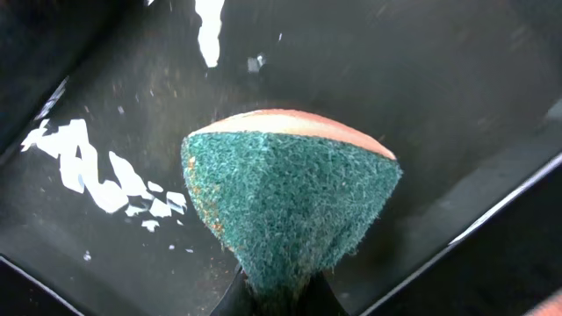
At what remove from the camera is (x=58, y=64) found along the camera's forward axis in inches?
4.14

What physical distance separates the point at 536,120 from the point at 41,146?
21.5 centimetres

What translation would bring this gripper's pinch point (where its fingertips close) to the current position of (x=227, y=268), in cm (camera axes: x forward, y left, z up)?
(4.2, 2.5, -1.9)

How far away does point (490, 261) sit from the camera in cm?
11.8

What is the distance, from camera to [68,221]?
0.131 meters

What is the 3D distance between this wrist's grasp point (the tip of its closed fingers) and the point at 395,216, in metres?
0.066

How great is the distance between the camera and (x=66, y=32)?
0.097 m

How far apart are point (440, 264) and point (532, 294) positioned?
36mm

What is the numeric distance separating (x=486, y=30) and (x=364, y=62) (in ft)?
0.164

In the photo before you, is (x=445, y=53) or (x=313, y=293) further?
(x=445, y=53)

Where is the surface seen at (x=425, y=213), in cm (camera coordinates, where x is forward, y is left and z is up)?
(13.2, -6.7, -2.5)

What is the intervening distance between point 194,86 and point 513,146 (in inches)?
5.54

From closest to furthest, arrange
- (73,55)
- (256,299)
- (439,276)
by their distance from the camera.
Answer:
(256,299) < (73,55) < (439,276)

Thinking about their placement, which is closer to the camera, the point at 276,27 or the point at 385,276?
the point at 276,27

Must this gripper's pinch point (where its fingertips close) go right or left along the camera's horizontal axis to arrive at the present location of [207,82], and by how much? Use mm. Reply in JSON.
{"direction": "left", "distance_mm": 30}

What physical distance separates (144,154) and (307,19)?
8.9cm

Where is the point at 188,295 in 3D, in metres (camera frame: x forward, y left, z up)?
(0.141, 0.047, -0.068)

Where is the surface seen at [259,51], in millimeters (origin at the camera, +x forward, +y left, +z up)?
(115, 9, 43)

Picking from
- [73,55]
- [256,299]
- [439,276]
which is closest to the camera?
[256,299]

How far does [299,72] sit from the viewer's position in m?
0.117

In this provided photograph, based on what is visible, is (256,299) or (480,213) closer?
(256,299)

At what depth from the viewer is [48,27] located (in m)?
0.091

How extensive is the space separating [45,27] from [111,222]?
0.271ft

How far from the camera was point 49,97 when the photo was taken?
0.379 feet

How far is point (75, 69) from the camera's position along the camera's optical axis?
0.114 m

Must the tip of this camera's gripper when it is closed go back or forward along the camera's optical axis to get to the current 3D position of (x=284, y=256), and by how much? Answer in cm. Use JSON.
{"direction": "back", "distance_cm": 2.4}

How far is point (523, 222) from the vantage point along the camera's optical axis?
119mm
